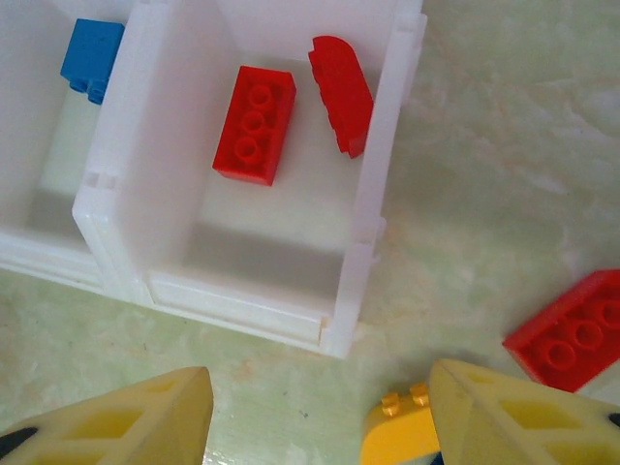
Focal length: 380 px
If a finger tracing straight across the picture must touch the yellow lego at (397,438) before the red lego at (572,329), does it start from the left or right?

Left.

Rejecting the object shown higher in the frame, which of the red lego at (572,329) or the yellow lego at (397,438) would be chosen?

The yellow lego.

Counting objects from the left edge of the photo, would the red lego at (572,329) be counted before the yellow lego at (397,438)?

No.

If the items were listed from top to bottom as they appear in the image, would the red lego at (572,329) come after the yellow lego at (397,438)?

No.

